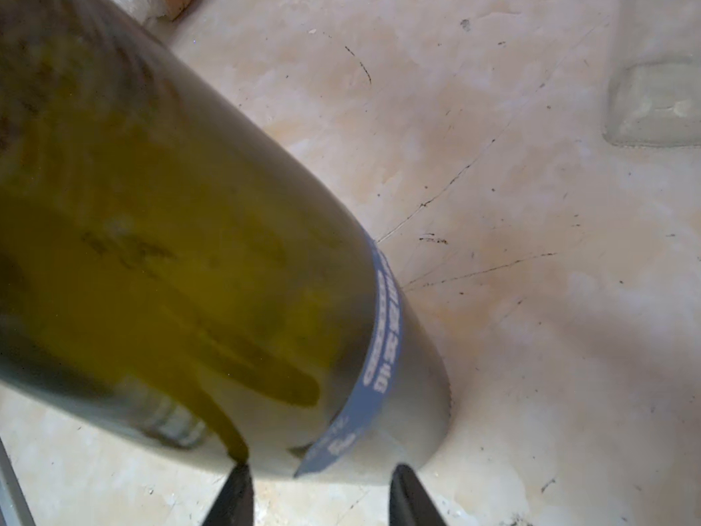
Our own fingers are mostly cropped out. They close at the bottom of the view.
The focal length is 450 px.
how should the end effector move to reach the small blue label, relative to itself
Right: 1.0 centimeters, up: 0.2 centimeters, forward: 1.8 centimeters
